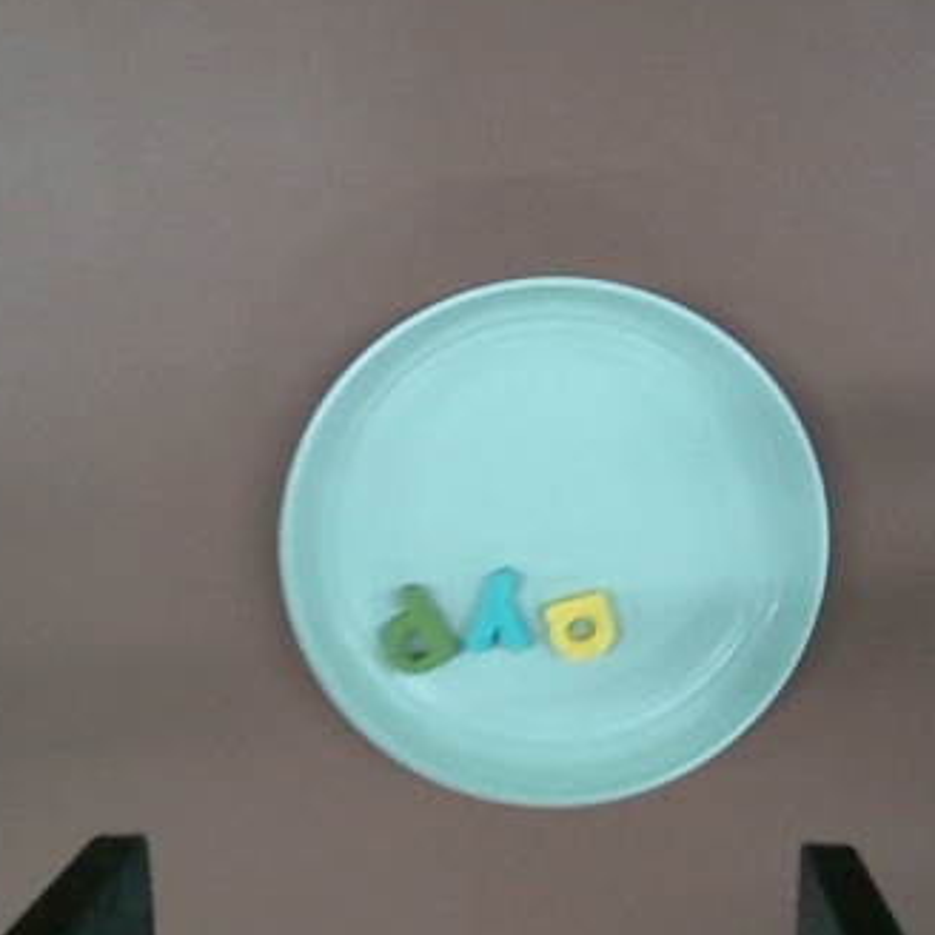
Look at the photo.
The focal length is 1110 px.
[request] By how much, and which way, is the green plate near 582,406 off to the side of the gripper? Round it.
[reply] right by 2 cm
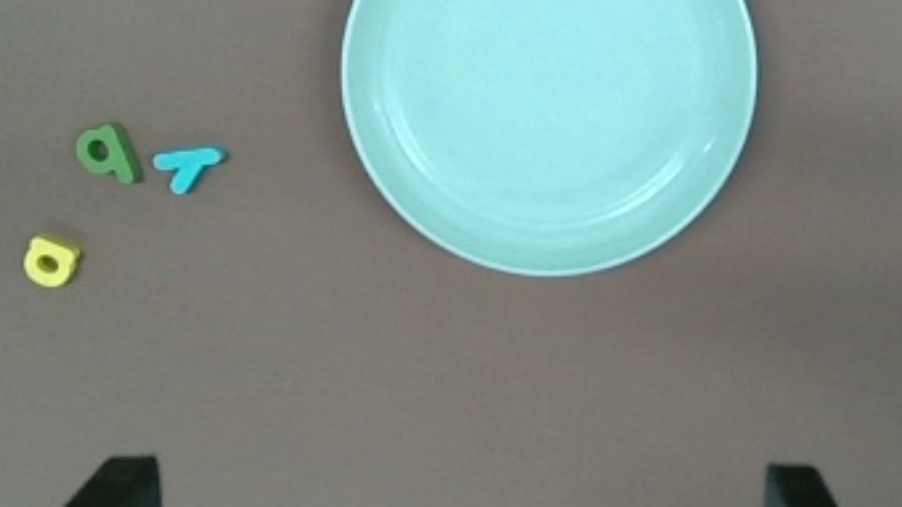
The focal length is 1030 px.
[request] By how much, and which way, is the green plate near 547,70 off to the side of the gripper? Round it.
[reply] right by 2 cm
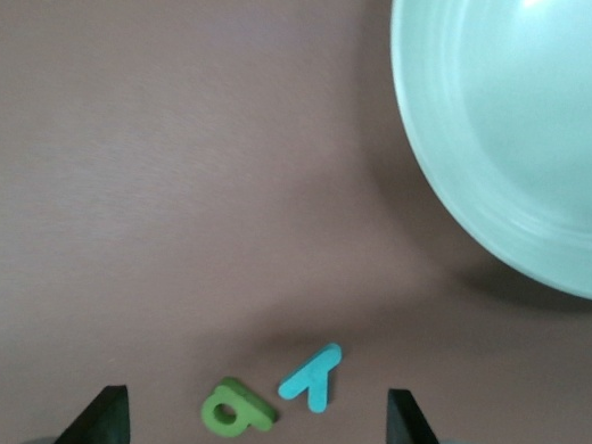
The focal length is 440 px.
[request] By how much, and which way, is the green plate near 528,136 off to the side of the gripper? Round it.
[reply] right by 11 cm
